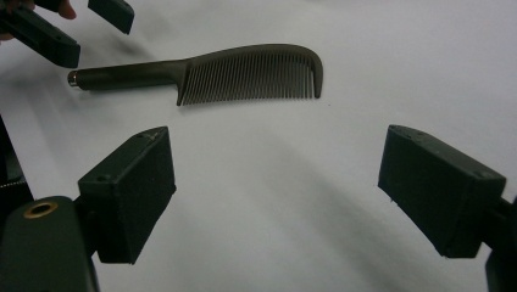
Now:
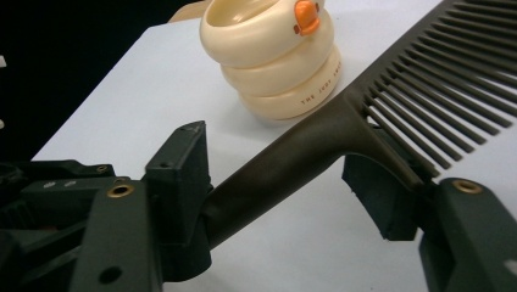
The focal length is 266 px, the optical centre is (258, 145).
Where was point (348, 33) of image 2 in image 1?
out of view
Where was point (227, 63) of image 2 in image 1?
out of view
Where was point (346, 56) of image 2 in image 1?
out of view
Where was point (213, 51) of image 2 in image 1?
out of view
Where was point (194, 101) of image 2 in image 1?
out of view
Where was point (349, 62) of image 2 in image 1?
out of view
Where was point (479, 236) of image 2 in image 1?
on the gripper
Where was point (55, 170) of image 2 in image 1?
moved
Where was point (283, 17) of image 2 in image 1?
out of view
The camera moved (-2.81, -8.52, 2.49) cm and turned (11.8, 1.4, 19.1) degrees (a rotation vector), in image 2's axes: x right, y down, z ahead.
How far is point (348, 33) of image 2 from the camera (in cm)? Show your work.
In image 1: out of view, so can't triangulate
Depth by eye ≈ 28.2 cm
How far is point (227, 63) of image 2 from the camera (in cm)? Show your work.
In image 1: out of view, so can't triangulate
Depth by eye ≈ 20.1 cm
